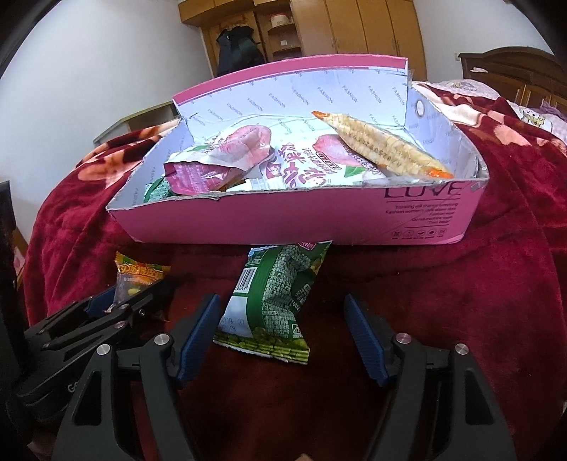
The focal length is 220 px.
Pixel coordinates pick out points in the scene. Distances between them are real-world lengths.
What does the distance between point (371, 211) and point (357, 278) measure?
38 millimetres

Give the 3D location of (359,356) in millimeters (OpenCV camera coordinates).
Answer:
(34, 53, 84)

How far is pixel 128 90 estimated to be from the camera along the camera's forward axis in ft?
3.975

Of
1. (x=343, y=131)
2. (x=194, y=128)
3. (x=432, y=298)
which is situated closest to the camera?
(x=432, y=298)

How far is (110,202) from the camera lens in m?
0.149

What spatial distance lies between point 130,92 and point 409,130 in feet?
7.167

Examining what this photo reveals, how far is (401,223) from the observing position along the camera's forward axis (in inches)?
4.04

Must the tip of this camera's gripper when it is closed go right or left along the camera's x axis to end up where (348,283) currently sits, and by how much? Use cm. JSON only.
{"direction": "right", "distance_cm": 3.4}

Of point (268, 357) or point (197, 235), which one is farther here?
point (197, 235)

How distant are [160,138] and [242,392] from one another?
530mm

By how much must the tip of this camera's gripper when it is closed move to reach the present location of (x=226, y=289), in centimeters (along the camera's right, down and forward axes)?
(-3.8, -0.4, 0.4)

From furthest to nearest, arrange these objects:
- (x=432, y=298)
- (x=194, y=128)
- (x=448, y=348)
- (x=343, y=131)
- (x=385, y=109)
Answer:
(x=194, y=128) → (x=385, y=109) → (x=343, y=131) → (x=432, y=298) → (x=448, y=348)

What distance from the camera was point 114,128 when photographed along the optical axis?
986 mm

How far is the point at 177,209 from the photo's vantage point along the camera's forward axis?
0.121m

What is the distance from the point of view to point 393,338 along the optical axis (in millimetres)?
70

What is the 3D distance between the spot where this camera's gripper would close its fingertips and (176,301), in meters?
0.076

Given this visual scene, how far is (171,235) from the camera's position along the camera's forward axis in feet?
0.496

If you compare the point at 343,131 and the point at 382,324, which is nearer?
the point at 382,324

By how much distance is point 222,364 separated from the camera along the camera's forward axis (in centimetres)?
9.4

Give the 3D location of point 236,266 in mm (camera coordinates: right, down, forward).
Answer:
(-32, 19, 144)

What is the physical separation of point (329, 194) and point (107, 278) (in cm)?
20.9

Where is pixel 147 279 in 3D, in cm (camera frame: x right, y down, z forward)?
(-10.4, 3.1, 14.0)

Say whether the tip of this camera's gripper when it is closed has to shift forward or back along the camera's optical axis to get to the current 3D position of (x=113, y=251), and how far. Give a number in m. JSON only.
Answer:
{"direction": "forward", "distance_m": 0.043}

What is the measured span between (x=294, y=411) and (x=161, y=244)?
6.40 inches

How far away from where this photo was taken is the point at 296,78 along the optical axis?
183 mm

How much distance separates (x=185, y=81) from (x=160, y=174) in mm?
2845

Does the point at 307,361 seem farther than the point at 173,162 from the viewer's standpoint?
No
